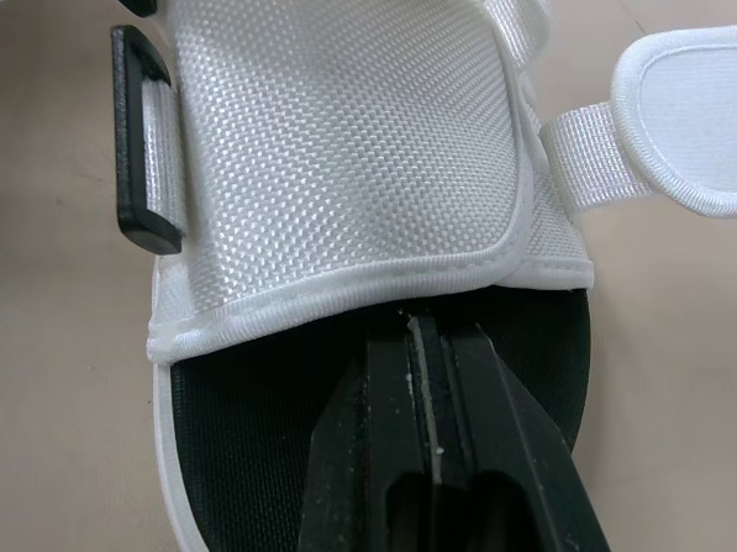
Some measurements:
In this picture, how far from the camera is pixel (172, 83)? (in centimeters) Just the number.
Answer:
9.0
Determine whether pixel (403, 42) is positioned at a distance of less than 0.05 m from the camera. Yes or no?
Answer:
No.
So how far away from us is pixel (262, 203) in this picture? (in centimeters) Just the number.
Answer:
8.5
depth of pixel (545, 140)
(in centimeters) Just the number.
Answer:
12.2
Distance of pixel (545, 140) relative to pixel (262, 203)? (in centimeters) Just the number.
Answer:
7.7
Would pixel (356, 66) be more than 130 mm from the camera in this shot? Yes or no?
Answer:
No.
